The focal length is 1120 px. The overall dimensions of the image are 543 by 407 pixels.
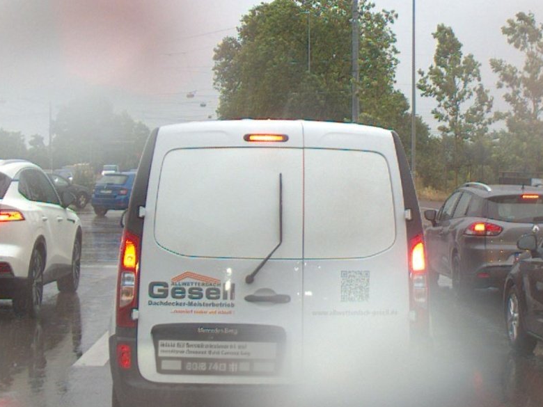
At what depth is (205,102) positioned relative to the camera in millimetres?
5808

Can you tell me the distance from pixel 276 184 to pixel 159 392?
116 cm

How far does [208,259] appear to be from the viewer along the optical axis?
5.78 metres

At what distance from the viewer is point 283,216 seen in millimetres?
5777

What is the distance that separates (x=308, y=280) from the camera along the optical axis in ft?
18.9

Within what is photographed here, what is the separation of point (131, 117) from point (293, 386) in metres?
1.55

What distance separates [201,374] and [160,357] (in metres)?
0.23

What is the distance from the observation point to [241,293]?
227 inches

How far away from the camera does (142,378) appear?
5757 mm

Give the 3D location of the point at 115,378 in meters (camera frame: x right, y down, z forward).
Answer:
(-0.79, 0.84, 5.74)

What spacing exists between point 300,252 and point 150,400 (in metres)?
1.04

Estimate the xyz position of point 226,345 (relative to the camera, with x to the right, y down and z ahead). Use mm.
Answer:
(-227, 684, 5719)

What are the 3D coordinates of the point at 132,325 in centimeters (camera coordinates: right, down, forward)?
(-70, 59, 575)

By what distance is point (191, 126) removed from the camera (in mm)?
5863

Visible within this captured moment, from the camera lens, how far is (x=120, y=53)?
568 centimetres

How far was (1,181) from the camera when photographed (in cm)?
1150

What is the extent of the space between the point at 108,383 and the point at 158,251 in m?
0.68

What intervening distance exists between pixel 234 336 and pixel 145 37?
5.01 ft
